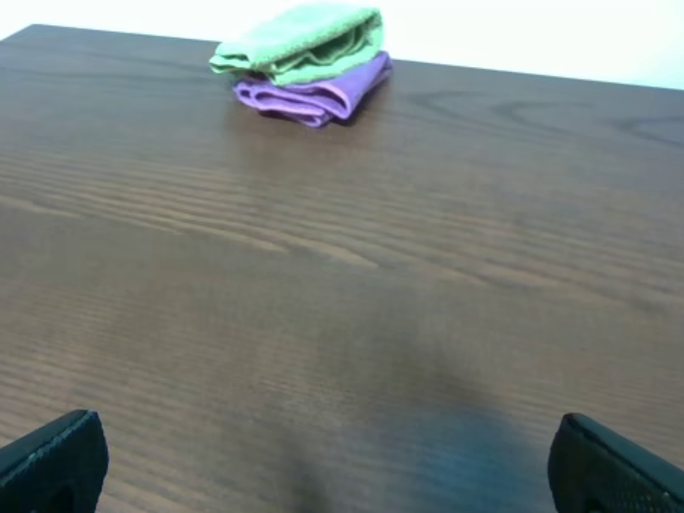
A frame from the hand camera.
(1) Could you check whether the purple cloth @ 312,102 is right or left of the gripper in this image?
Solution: left
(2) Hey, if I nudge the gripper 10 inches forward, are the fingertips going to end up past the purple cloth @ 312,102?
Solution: no
